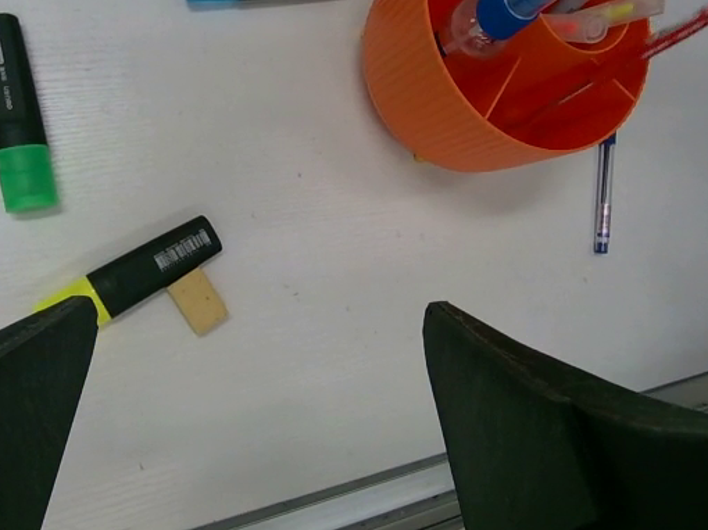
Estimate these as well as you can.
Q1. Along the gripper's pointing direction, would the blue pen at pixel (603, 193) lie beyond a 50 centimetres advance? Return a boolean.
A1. False

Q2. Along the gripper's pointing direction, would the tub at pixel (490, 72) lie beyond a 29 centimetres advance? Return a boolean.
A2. False

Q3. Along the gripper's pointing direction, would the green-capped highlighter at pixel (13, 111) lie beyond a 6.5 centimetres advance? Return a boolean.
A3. True

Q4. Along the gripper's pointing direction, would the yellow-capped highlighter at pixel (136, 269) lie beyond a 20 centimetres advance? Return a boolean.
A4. False

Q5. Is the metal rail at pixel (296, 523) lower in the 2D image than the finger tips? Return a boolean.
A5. True.

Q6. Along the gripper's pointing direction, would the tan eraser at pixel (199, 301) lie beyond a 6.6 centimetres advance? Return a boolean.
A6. True

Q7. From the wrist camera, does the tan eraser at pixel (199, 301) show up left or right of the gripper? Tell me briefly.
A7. Left.

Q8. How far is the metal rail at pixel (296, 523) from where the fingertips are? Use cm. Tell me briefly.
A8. Roughly 23.6 centimetres.

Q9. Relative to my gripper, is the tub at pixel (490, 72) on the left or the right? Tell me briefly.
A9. Hmm, right.

